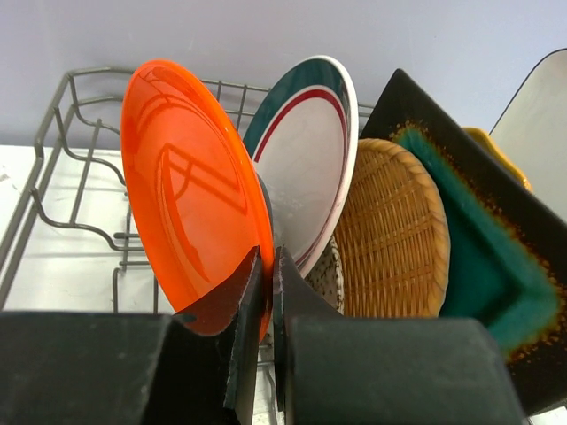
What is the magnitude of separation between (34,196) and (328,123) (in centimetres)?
22.0

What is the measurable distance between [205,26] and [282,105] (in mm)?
124

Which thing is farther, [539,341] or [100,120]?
[100,120]

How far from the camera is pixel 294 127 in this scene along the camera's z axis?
306 mm

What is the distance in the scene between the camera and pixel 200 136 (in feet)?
0.549

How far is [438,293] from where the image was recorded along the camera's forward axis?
0.629 feet

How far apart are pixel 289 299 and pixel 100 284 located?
26.3 centimetres

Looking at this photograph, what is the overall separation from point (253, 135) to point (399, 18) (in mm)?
221

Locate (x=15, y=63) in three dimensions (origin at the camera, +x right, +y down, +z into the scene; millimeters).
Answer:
(-255, -147, 327)

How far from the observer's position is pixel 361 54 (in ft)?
1.367

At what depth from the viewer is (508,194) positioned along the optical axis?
163 mm

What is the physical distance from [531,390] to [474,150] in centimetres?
11.5

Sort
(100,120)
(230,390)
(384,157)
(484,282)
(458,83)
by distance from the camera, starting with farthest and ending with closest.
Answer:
(458,83), (100,120), (384,157), (484,282), (230,390)

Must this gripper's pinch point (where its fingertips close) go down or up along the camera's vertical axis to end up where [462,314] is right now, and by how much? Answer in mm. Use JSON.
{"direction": "down", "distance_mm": 38}

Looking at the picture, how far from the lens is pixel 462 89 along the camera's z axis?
49.3 centimetres

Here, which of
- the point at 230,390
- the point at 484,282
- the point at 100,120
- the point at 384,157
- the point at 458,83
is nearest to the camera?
the point at 230,390

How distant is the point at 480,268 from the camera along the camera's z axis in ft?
0.613

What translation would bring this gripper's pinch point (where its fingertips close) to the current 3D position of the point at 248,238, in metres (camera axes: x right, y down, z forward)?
(-0.010, -0.007, 0.011)

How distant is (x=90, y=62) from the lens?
34.5 cm

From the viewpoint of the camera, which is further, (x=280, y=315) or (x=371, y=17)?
(x=371, y=17)

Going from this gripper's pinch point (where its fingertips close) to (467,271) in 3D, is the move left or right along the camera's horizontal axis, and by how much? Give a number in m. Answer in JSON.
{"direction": "right", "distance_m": 0.109}

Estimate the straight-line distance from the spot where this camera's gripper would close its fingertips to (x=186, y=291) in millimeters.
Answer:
89

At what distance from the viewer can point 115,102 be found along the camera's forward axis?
378mm

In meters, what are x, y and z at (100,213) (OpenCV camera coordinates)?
(-0.182, -0.004, 0.343)

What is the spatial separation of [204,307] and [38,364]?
0.167 feet

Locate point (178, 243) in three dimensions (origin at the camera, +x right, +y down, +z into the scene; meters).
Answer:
(-0.065, 0.016, 0.214)

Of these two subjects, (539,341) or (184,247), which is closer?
(539,341)
